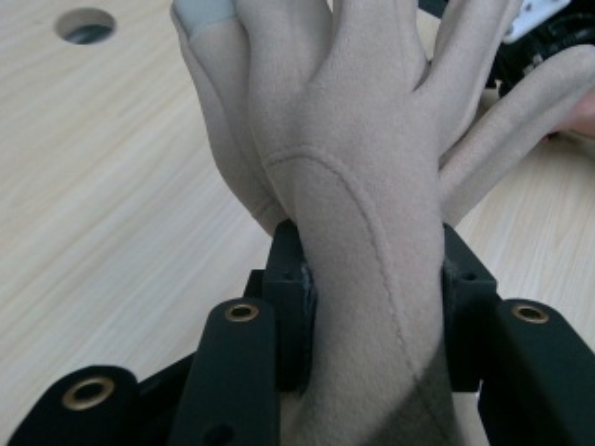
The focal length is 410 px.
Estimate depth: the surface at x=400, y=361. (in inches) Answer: About 3.0in.
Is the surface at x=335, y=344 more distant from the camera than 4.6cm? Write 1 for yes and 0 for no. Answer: 1
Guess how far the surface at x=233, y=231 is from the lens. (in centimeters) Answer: About 29.7cm.
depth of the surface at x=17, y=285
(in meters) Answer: About 0.264m.
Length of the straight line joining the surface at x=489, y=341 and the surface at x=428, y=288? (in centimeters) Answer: About 1.5cm.
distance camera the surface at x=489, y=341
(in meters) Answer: About 0.070m.
